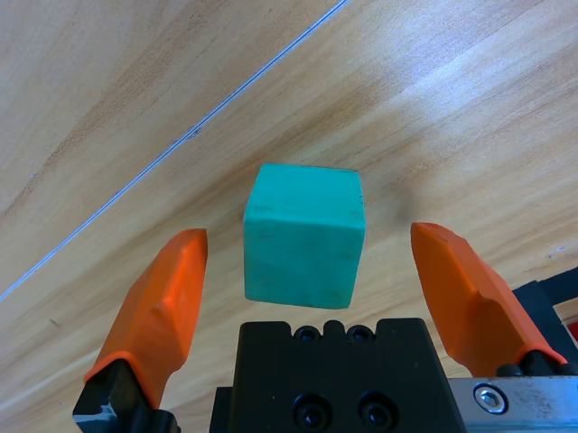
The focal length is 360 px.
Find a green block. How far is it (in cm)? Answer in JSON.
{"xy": [304, 234], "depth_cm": 11.8}
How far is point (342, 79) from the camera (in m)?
0.127
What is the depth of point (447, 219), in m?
0.156
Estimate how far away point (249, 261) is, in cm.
12.6
